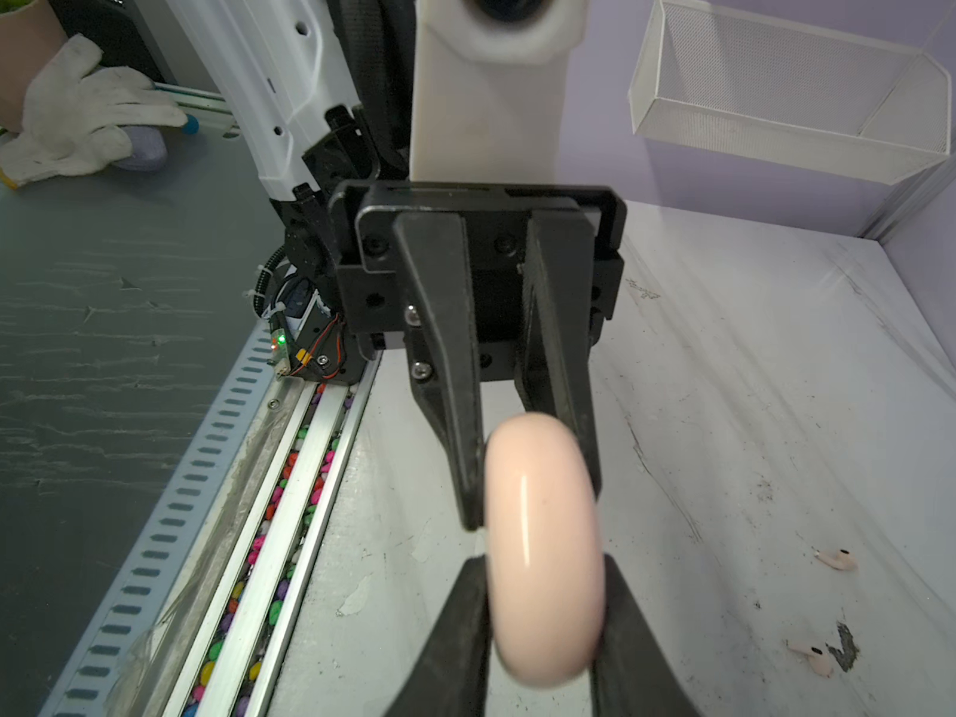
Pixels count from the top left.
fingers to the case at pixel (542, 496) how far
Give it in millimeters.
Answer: roughly 36 millimeters
